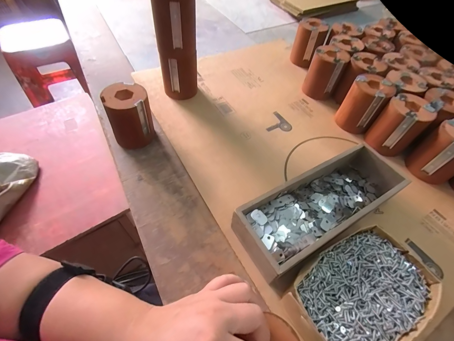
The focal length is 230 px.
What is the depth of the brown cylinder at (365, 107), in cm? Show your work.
Opposite edges: (382, 77), (342, 129)
Real size ≈ 14.4 cm
Size in pixels = √((382 − 342)² + (129 − 77)²) = 66 px
Distance from the camera = focal length × real size ÷ size in pixels = 230 × 14.4 ÷ 66 = 50.2 cm
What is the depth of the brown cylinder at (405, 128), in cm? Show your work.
Opposite edges: (424, 98), (373, 149)
Real size ≈ 14.5 cm
Size in pixels = √((424 − 373)² + (149 − 98)²) = 72 px
Distance from the camera = focal length × real size ÷ size in pixels = 230 × 14.5 ÷ 72 = 46.3 cm
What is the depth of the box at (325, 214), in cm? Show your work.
Opposite edges: (246, 252), (379, 158)
Real size ≈ 26.2 cm
Size in pixels = √((379 − 246)² + (252 − 158)²) = 163 px
Distance from the camera = focal length × real size ÷ size in pixels = 230 × 26.2 ÷ 163 = 37.0 cm
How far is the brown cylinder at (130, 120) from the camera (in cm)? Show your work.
Opposite edges: (118, 82), (140, 148)
Real size ≈ 13.3 cm
Size in pixels = √((140 − 118)² + (148 − 82)²) = 70 px
Distance from the camera = focal length × real size ÷ size in pixels = 230 × 13.3 ÷ 70 = 43.7 cm
